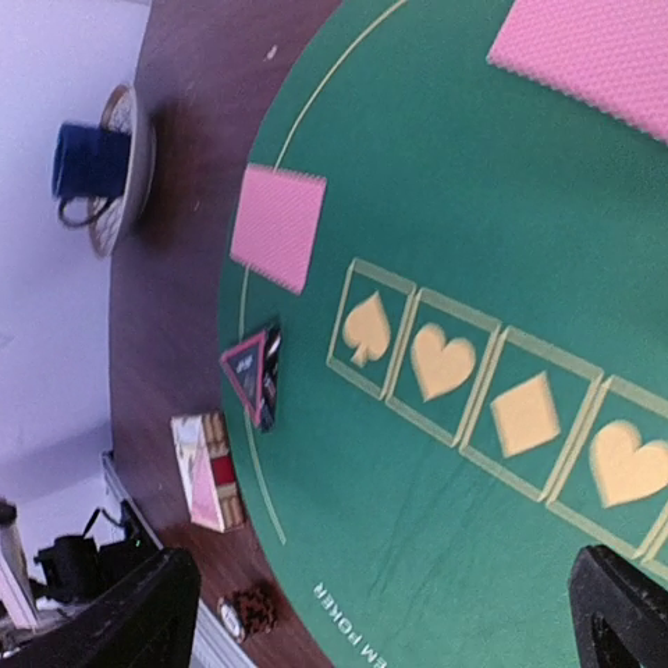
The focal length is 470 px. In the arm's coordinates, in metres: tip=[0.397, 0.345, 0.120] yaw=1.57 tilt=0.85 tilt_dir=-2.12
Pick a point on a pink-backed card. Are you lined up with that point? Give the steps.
Pink-backed card: at (643, 61)
Going straight down, the gripper lands at: (567, 470)
Offset right in the picture: about 0.041 m
Offset up in the picture: about 0.145 m
Picture right, in the arm's axes = (cos(yaw), sin(yaw)) = (cos(1.57), sin(1.57)) = (0.001, 1.000)
Picture up, in the arm's axes = (-sin(yaw), cos(yaw)) = (-1.000, 0.001)
Move = offset right * picture right + offset up * picture up = 0.041 * (0.001, 1.000) + 0.145 * (-1.000, 0.001) = (-0.145, 0.041) m
Target = tip + move = (0.397, 0.345) + (-0.145, 0.041) = (0.252, 0.386) m
Distance to move = sqrt((-0.145)^2 + 0.041^2) = 0.151 m
Lined up (within 0.02 m)? 0.151 >= 0.02, so no
